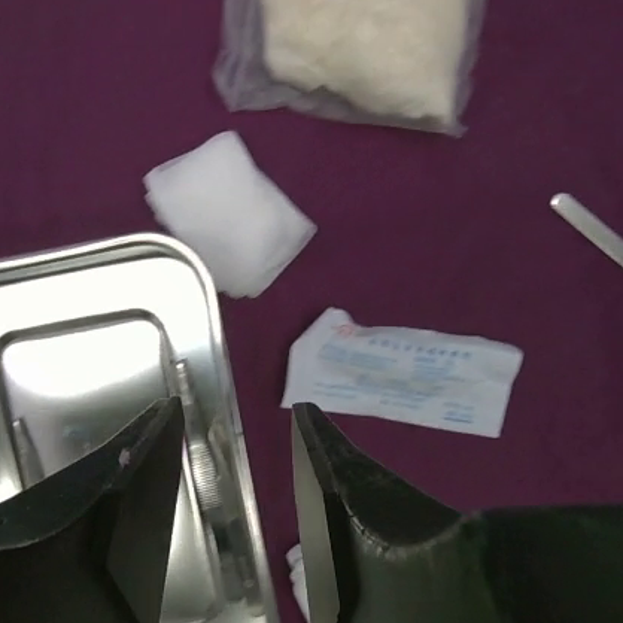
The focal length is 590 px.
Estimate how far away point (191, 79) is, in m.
0.282
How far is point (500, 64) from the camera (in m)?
0.278
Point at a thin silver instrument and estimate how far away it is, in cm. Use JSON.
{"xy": [567, 204], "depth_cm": 28.5}
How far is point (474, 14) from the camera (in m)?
0.259
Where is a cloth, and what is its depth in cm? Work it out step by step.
Position in the image: (209, 195)
Endpoints: (181, 157), (278, 273)
Span in the image = √((278 - 181)² + (273 - 157)²) = 151 px
Physical span ≈ 7.2 cm
Distance from the camera = focal length × physical span / span in the image = 590 × 7.2 / 151 = 28.1 cm
